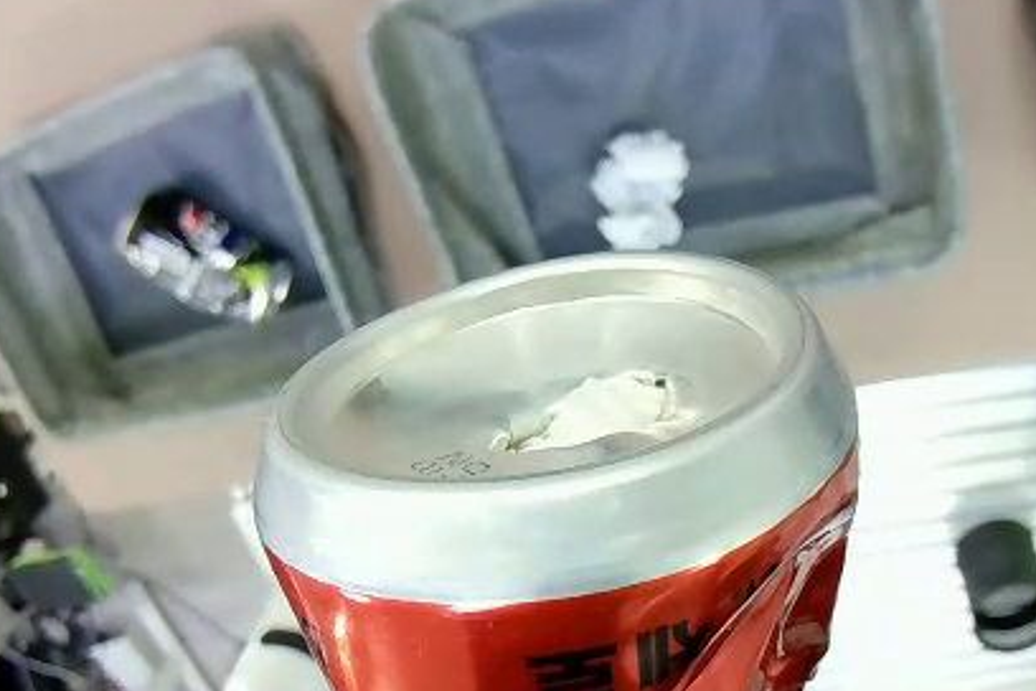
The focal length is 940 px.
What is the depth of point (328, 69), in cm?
52.6
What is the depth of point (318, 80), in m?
0.53
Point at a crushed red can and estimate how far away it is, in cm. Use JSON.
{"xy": [559, 491], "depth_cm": 7.6}
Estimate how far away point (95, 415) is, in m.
0.65
